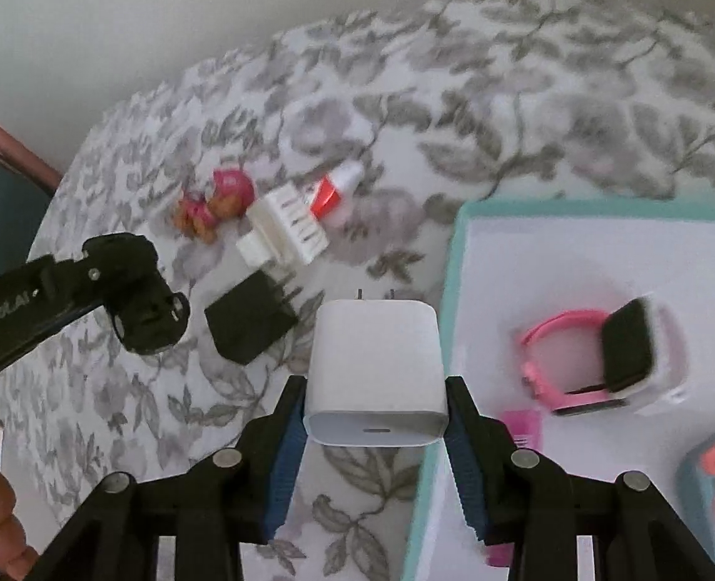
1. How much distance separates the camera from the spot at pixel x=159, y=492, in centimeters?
approx. 7.1 centimeters
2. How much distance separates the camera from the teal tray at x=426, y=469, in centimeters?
approx. 15.8 centimeters
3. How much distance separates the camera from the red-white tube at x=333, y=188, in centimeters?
approx. 25.8 centimeters
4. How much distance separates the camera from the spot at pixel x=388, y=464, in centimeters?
approx. 19.4 centimeters
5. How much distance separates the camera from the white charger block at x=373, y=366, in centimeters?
approx. 11.0 centimeters
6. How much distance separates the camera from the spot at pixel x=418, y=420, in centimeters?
approx. 10.6 centimeters
